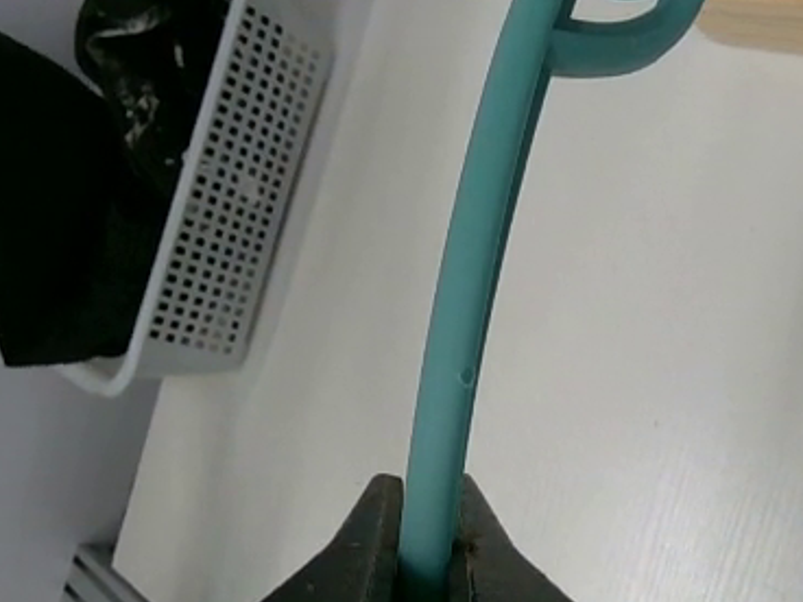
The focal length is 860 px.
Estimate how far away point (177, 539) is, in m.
0.71
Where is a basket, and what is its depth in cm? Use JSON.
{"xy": [269, 68], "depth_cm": 62.7}
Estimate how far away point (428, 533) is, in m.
0.11
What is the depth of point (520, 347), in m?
0.48
